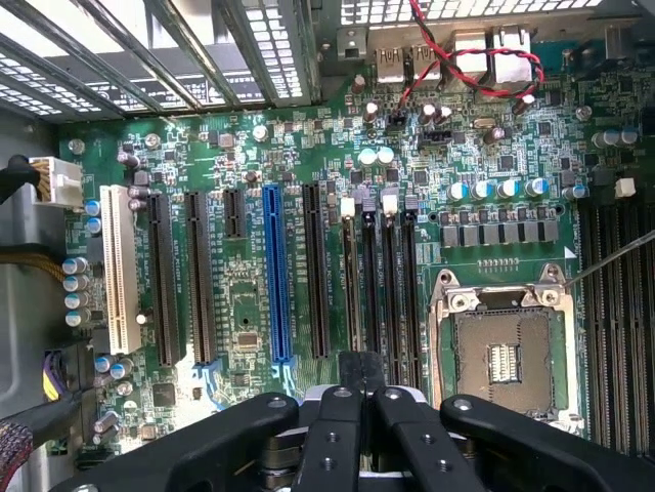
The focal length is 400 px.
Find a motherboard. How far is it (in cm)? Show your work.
Position in the image: (258, 245)
Opposite edges: (83, 257), (582, 240)
Size in the image = sqrt((582 - 83)^2 + (257 - 240)^2) = 499 px
Physical size ≈ 26.8 cm
Depth = focal length * physical size / size in the image = 400 * 26.8 / 499 = 21.5 cm
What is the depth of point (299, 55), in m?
0.160
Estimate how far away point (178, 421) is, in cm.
21.9
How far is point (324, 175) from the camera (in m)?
0.216
